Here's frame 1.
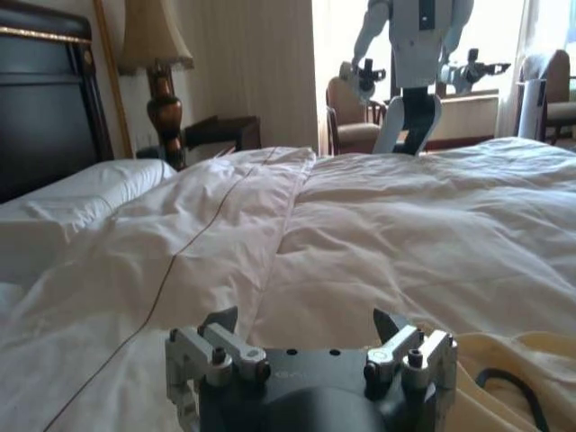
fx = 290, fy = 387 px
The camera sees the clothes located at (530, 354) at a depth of 0.4 metres.
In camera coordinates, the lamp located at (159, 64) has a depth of 1.7 metres.
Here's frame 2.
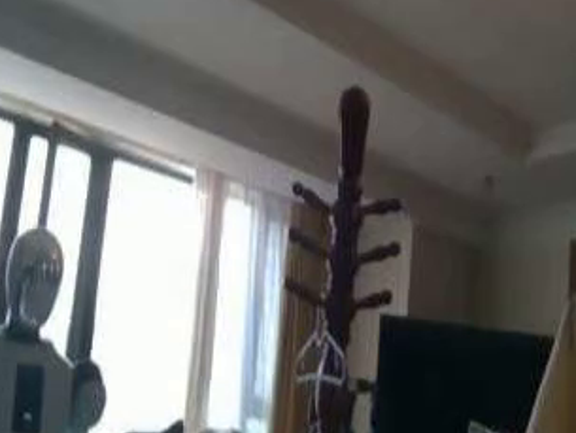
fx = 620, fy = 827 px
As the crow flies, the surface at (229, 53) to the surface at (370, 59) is 0.8 metres.
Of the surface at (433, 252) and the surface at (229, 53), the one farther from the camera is the surface at (433, 252).
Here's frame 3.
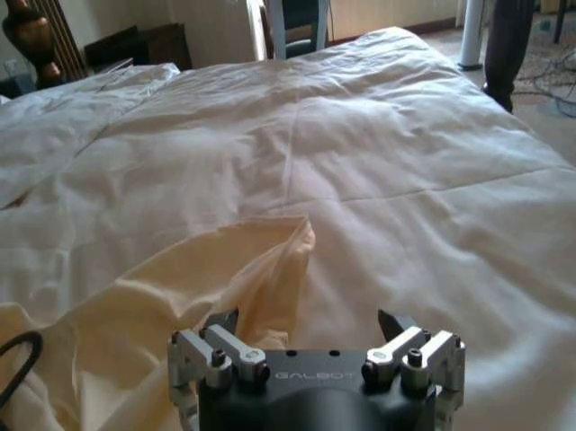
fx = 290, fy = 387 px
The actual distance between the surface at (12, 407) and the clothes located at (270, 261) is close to 0.3 metres.
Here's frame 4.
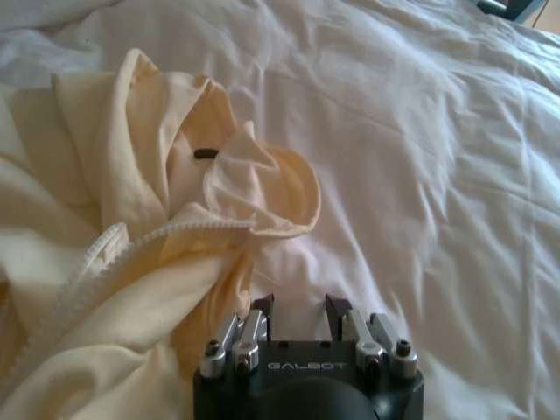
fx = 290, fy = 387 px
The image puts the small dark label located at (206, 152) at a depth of 0.3 metres.
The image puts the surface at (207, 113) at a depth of 0.3 metres.
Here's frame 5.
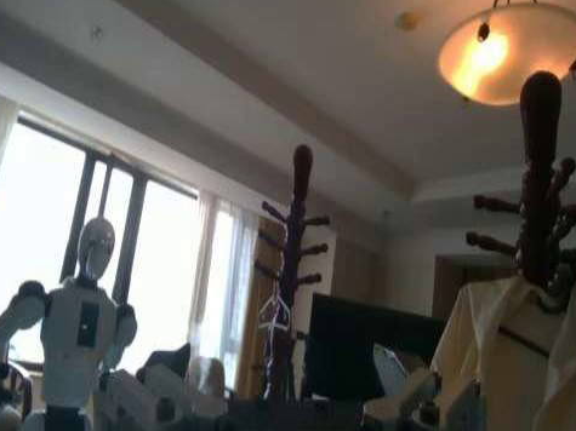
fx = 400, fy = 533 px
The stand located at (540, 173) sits 1.0 metres from the camera.
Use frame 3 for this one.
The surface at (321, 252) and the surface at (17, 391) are 0.3 metres apart.
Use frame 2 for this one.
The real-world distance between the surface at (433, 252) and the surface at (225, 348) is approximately 1.9 metres.
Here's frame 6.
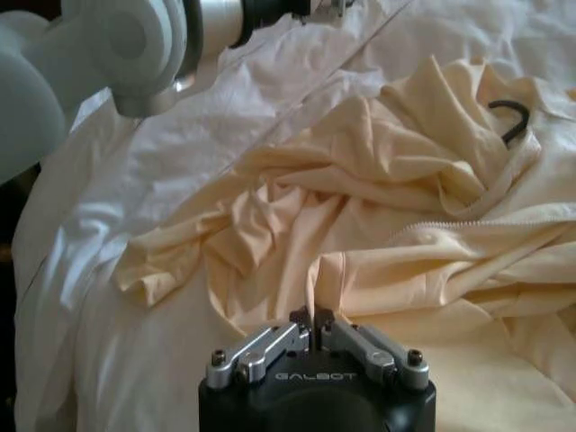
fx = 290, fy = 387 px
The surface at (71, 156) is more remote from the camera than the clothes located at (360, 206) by 0.2 metres.
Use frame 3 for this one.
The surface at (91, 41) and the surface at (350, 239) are 2.8 metres apart.
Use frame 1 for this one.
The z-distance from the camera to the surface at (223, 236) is 0.6 metres.
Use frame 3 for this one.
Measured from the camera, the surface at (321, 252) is 0.4 metres away.
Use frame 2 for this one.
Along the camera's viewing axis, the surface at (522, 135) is 4.2 metres out.
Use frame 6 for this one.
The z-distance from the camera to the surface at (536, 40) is 0.5 metres.
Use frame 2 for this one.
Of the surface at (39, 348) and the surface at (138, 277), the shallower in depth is the surface at (39, 348).
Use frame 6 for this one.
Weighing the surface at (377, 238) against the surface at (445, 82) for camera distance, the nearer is the surface at (377, 238).
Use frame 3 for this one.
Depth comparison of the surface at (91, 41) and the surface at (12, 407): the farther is the surface at (91, 41).
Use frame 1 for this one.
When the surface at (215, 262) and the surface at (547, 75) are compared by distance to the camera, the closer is the surface at (215, 262).
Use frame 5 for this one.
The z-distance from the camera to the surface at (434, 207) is 4.4 metres.
